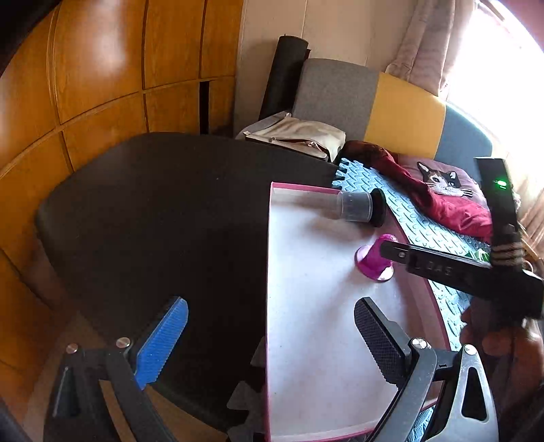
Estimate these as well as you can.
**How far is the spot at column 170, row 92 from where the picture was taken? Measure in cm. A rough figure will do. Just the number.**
70

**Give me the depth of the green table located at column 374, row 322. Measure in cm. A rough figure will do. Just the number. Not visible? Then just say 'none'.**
none

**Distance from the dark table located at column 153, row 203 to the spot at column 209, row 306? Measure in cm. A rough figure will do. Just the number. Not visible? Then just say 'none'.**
22

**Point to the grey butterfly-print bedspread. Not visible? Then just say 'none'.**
none

